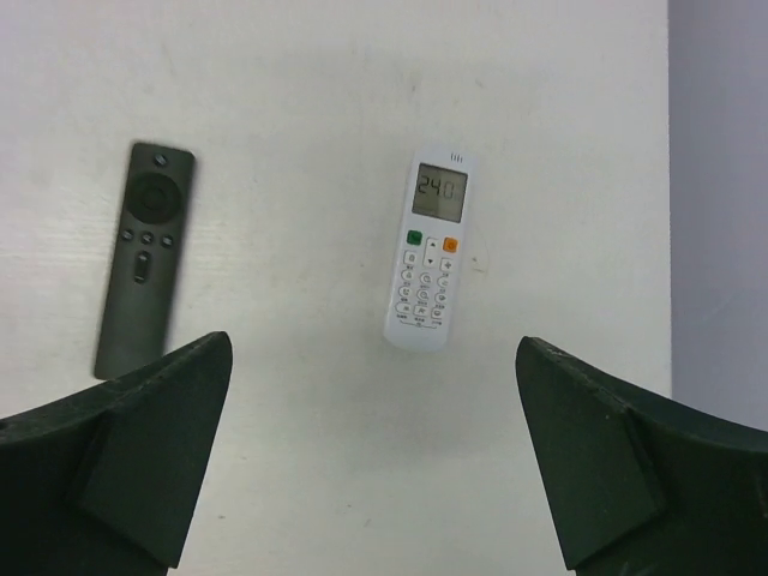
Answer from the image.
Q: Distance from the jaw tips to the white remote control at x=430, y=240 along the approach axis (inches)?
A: 6.5 inches
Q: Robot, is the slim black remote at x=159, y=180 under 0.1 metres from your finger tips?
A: nope
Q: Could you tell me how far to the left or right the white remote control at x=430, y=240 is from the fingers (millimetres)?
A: 38 millimetres right
